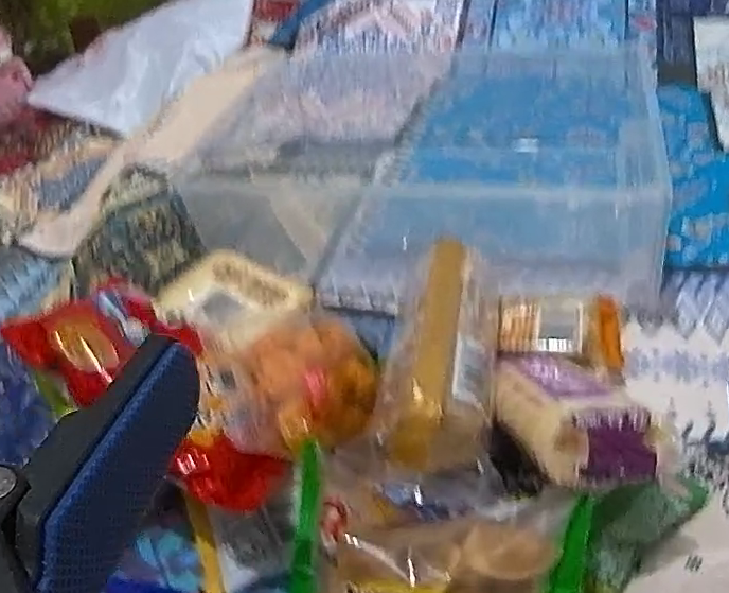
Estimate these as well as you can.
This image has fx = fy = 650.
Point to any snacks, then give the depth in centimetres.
(418, 451), 21.3 cm
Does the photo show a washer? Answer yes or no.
no
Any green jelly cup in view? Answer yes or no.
no
